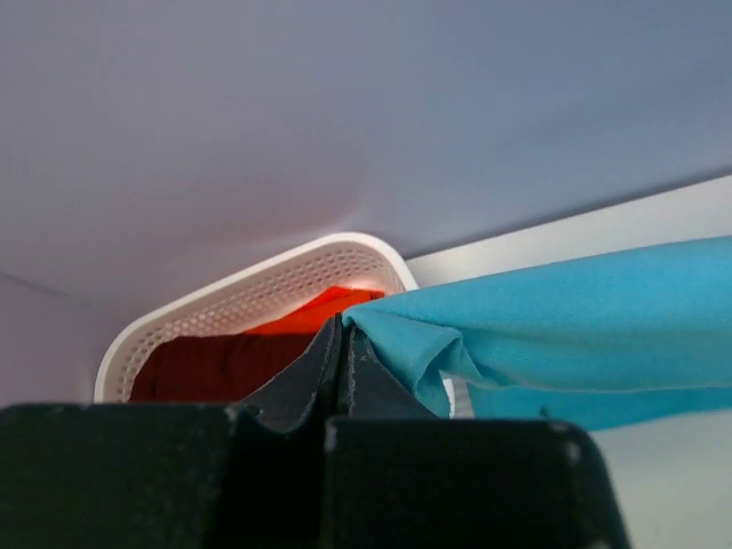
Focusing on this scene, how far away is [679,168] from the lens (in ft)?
1.391

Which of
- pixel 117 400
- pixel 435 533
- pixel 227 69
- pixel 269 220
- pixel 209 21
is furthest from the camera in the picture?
pixel 117 400

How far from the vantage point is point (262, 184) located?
0.343 metres

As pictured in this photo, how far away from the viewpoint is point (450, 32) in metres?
0.235

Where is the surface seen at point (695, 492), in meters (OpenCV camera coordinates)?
(0.282, 0.183, 0.377)

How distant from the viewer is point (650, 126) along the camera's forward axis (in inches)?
13.71

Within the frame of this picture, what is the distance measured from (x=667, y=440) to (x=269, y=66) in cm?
44.0

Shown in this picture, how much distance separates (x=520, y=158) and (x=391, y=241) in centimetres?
16.4

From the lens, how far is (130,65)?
22.3 cm

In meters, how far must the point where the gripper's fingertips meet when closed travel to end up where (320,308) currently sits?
0.337

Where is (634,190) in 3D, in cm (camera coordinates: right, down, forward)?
(27.4, -8.9, 45.1)

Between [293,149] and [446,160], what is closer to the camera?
[293,149]

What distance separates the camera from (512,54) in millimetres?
257

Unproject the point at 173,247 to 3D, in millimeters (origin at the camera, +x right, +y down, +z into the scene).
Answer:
(-177, -28, 414)

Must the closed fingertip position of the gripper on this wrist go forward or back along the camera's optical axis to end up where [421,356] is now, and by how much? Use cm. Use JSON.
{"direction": "back", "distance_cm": 3.0}

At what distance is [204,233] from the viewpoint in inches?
15.78

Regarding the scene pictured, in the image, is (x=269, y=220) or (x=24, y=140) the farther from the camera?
(x=269, y=220)

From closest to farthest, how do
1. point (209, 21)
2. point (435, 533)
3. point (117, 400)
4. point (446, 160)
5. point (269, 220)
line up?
point (435, 533) < point (209, 21) < point (446, 160) < point (269, 220) < point (117, 400)

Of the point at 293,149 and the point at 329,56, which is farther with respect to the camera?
the point at 293,149

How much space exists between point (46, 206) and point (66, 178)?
4.3cm

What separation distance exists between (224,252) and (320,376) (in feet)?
1.211

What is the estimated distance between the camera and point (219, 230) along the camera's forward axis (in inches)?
15.68

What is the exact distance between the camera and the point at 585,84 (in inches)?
11.45

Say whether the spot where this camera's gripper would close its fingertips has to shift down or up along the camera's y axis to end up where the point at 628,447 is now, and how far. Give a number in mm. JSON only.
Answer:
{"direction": "down", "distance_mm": 136}

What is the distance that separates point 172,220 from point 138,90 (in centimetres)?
14.6

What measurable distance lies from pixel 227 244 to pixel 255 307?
0.329 feet

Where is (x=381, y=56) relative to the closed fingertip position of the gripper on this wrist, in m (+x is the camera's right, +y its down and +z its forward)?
(0.015, -0.139, 0.094)
